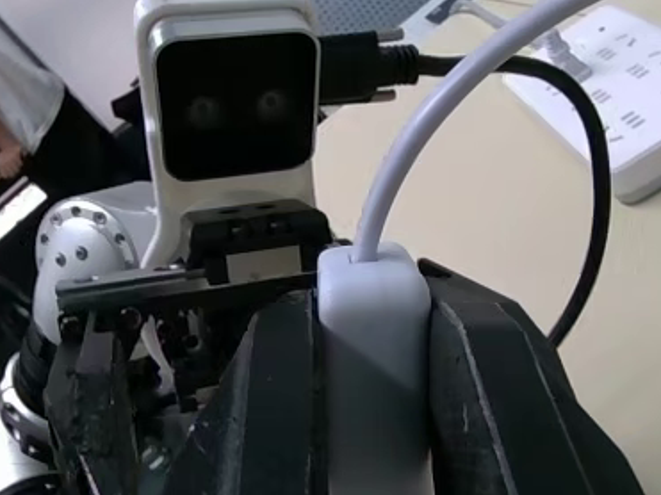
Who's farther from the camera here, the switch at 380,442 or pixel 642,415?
pixel 642,415
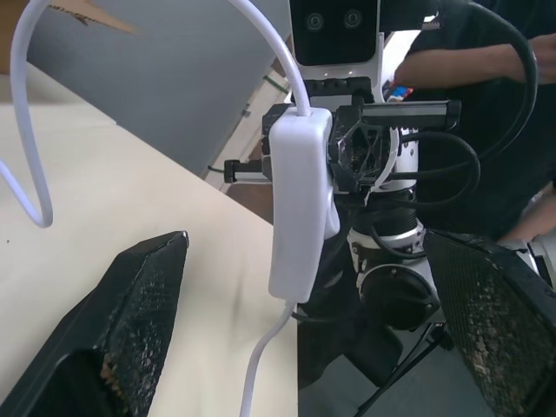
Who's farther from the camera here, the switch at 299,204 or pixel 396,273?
pixel 396,273
